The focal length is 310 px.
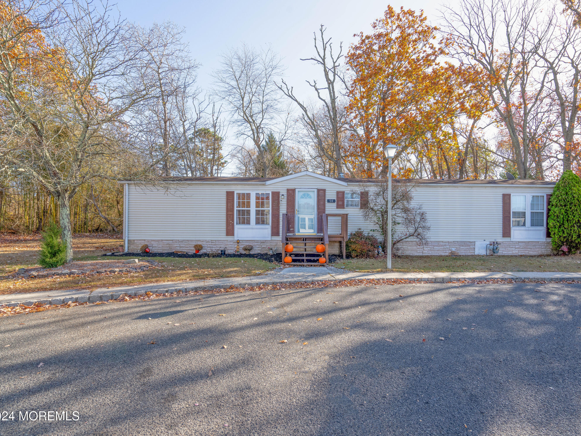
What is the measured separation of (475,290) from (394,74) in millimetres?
14347

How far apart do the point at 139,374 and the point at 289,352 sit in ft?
5.30

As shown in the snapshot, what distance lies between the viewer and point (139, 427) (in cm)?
240

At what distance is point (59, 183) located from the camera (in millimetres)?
8642

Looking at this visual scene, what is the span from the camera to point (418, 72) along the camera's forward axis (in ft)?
56.2

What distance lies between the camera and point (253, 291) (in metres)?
7.08

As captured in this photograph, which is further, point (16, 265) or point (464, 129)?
point (464, 129)

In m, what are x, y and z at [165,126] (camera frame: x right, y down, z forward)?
(-7.25, -5.38, 18.56)

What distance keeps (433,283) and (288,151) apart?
22.8 metres

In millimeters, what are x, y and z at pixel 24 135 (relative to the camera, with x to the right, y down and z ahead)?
(-5978, -1867, 7299)

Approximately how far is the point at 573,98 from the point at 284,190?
17.7 metres

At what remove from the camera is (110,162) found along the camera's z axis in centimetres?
1075

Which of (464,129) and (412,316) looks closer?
(412,316)

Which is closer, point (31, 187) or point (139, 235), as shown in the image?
point (31, 187)

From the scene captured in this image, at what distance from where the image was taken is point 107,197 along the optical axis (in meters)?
23.5

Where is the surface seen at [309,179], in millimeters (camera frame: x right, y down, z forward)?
(811, -1535, 12515)

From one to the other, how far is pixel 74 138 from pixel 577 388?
1245 centimetres

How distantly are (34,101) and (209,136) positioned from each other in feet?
58.2

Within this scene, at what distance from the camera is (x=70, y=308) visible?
19.3ft

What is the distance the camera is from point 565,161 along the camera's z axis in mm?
16536

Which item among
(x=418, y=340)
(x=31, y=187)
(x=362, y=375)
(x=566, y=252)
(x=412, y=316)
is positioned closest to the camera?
(x=362, y=375)

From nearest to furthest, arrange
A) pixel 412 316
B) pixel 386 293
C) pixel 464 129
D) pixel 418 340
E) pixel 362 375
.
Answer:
pixel 362 375
pixel 418 340
pixel 412 316
pixel 386 293
pixel 464 129

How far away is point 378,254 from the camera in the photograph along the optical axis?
12.0 meters
